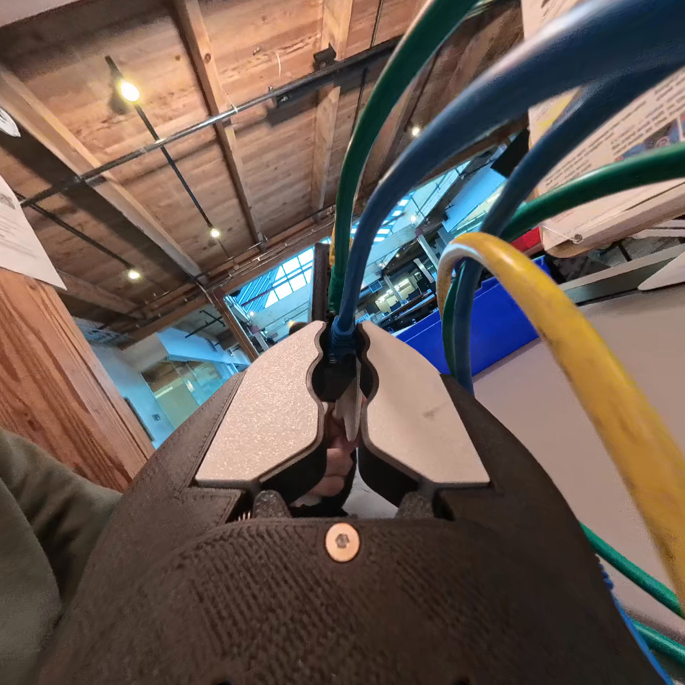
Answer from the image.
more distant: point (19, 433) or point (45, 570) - Point (19, 433).
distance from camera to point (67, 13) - 1.76m.
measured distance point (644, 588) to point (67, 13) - 3.22m.
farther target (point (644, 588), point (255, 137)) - Point (255, 137).
